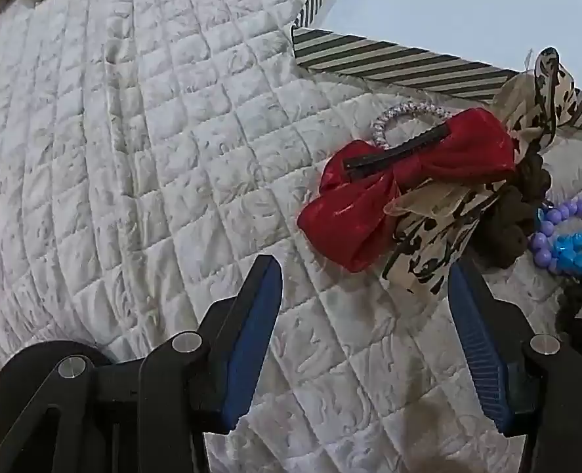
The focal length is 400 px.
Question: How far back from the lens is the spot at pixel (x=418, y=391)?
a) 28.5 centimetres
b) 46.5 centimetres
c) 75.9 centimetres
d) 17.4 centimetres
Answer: d

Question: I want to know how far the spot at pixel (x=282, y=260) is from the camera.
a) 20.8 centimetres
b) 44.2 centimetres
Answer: a

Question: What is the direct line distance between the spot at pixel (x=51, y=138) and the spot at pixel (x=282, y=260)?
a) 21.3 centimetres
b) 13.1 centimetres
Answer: a

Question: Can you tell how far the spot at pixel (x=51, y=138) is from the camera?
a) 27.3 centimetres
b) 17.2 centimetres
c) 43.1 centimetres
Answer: a

